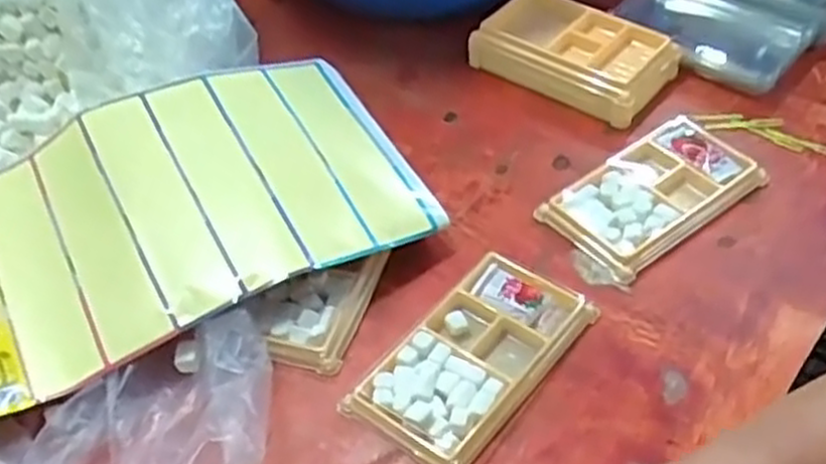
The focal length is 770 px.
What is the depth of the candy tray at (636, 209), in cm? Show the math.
Opposite edges: (534, 215), (765, 174)
Real size: about 15.2 cm
Apparent size = sqrt((765 - 534)^2 + (215 - 174)^2) = 235 px
Depth = focal length * real size / apparent size = 770 * 15.2 / 235 = 49.8 cm
